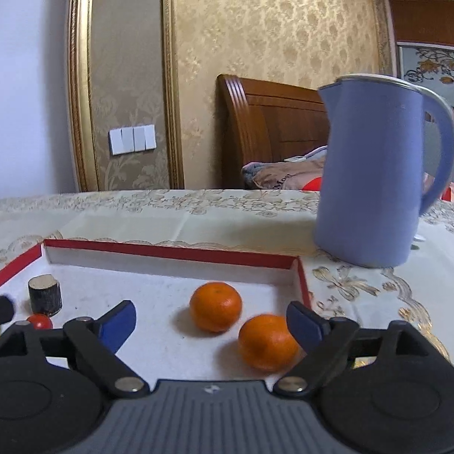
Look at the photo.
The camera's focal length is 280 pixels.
Should a person facing the camera turn left to look at the tall blue kettle?

yes

With y measured upward from the image's bottom edge, which of the tall blue kettle or the red tomato near (41,322) comes first when sorting by y ascending?

the red tomato

A person stands across from the camera looking straight at it. To that person, is the round orange fruit near (215,304) on the right or left side of the tall blue kettle?

right

For someone standing opposite the camera and facing it, is the red tomato near (41,322) to their left or right of the round orange fruit near (215,304)?

right

Picture a shutter sliding up over the image from the bottom. Which gets covered first: the round orange fruit near (215,304) or the tall blue kettle?

the round orange fruit

Would cropping away the right half of the photo leave the red tomato near (41,322) in it?

yes

